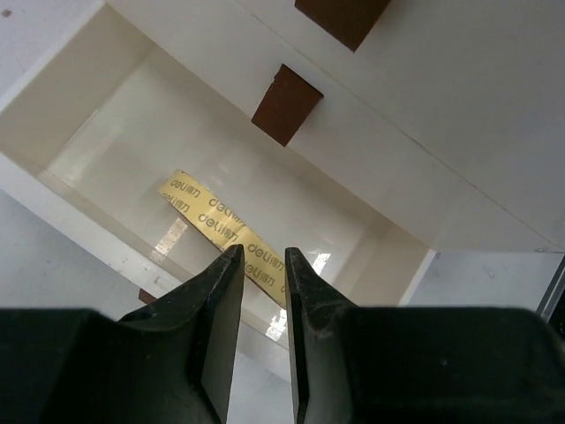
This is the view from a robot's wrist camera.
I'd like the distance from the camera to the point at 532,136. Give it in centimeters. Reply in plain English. Measured from the camera, the point at 532,136 is 10.0 centimeters away.
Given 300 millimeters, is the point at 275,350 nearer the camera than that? yes
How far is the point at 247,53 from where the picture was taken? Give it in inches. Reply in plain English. The camera is separated from the point at 247,53 by 5.6 inches.
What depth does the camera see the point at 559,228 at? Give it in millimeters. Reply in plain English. The distance between the lens and the point at 559,228 is 128 millimeters.
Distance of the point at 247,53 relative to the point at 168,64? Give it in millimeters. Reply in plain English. As the crow flies, the point at 168,64 to the point at 247,53 is 148 millimeters.
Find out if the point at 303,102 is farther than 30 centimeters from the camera no
